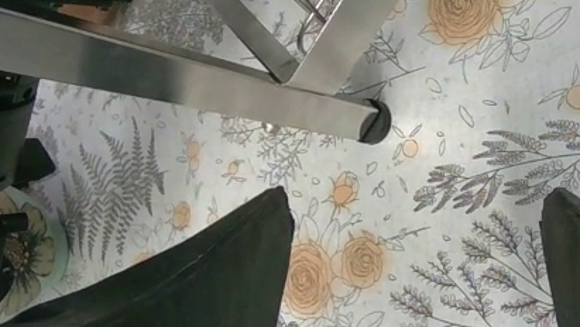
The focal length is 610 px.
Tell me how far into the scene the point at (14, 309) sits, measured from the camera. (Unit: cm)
approx. 47.5cm
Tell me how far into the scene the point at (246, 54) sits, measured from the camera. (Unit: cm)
approx. 39.3cm
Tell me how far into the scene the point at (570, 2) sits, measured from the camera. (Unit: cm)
approx. 24.5cm
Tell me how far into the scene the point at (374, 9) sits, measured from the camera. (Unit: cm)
approx. 25.0cm
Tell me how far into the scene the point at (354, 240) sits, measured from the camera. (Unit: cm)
approx. 32.3cm
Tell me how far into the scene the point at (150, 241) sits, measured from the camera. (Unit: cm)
approx. 45.0cm
